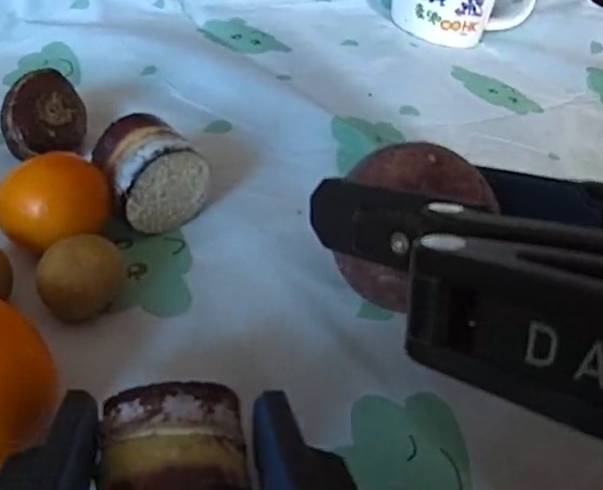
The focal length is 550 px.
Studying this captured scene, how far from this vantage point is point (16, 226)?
6.01 inches

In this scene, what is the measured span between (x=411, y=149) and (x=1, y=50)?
273mm

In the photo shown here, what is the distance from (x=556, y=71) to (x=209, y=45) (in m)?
0.260

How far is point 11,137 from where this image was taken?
19.0 cm

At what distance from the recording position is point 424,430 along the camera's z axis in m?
0.145

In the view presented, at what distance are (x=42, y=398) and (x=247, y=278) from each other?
3.17 inches

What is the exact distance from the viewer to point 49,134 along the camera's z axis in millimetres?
196

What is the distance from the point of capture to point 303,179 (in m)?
0.220

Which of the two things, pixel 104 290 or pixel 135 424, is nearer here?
pixel 135 424

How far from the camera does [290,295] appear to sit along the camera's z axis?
0.174m

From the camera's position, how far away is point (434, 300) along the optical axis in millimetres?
79

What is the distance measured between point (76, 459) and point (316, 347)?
8.6 cm

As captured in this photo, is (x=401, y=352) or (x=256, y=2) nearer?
(x=401, y=352)

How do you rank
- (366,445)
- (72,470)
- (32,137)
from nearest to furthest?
(72,470) → (366,445) → (32,137)

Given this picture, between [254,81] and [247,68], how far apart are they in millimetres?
19

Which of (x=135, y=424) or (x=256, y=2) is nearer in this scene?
(x=135, y=424)

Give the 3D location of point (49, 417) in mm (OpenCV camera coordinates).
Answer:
(-59, 41, 115)

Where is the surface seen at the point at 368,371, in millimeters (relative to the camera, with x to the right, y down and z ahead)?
(20, 36, 157)

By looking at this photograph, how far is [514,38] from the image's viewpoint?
1.325ft

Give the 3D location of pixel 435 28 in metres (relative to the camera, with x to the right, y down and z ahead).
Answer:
(0.106, -0.160, 0.379)

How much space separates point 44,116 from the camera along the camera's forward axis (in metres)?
0.196

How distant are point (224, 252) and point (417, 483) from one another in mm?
97

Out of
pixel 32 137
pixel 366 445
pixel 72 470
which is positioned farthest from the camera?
pixel 32 137
